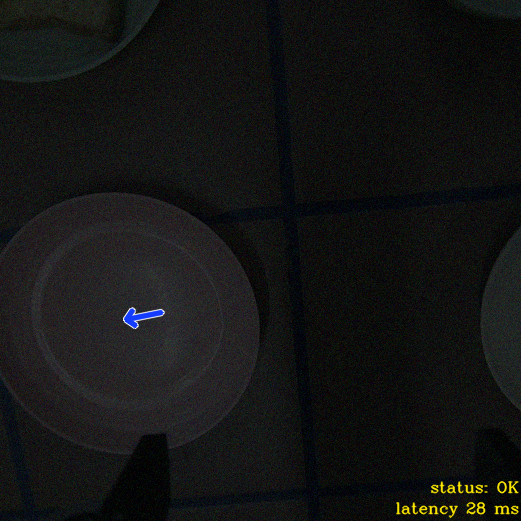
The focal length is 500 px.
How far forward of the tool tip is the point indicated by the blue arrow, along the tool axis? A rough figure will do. 23 cm.
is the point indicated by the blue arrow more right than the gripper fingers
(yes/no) No.
